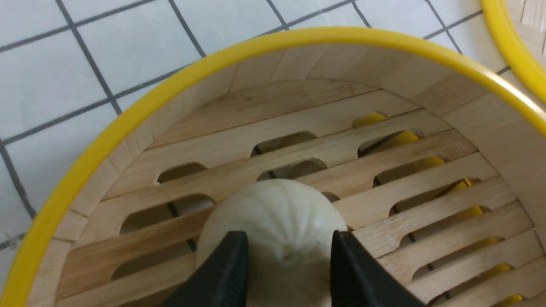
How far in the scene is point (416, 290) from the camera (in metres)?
0.162

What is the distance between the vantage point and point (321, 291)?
116 mm

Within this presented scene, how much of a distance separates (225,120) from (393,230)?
86 mm

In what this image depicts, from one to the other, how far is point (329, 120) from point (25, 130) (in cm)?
12.8

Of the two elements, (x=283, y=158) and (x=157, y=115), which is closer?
(x=157, y=115)

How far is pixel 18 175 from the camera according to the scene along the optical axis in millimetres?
155

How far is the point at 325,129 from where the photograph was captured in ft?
0.559

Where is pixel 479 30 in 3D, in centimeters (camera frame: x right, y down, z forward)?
(13.0, -8.2, 24.8)

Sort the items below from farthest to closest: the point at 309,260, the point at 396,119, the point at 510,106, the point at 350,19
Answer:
the point at 350,19, the point at 396,119, the point at 510,106, the point at 309,260

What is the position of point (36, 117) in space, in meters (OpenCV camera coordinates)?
(-0.100, -0.017, 0.162)

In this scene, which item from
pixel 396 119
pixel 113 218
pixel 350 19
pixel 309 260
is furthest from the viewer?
pixel 350 19

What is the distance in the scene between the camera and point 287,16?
0.211 m

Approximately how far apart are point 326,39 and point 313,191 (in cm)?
5.6

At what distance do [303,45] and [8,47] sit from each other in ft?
0.420

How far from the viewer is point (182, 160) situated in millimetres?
149

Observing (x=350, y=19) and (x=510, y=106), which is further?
(x=350, y=19)

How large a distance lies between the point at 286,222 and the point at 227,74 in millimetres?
56

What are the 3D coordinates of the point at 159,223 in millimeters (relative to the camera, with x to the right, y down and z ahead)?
(-43, 24, 142)

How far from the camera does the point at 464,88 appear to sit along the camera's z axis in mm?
162

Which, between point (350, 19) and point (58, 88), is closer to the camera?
point (58, 88)

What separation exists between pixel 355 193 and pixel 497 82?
72 mm

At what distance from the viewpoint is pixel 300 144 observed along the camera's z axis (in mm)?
165

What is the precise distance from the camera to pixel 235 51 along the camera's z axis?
0.128 meters
